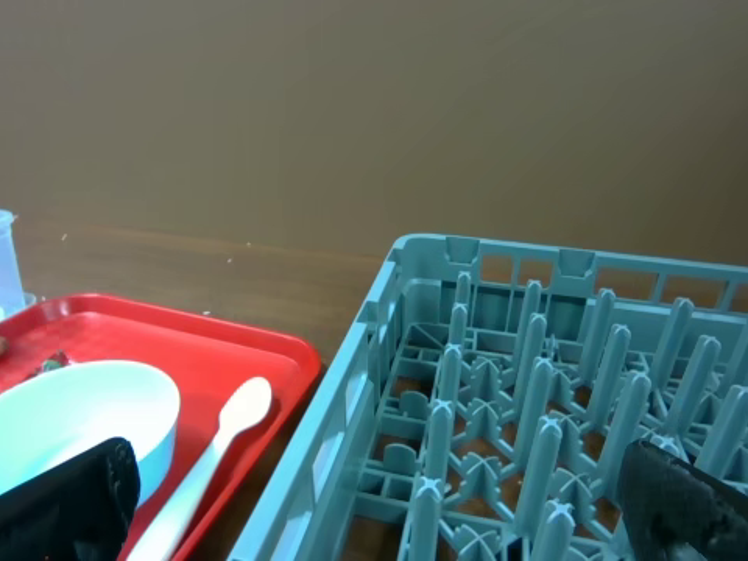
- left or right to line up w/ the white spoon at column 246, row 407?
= left
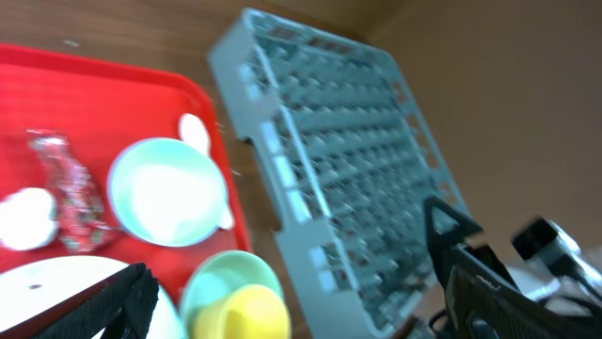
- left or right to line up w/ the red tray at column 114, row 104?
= left
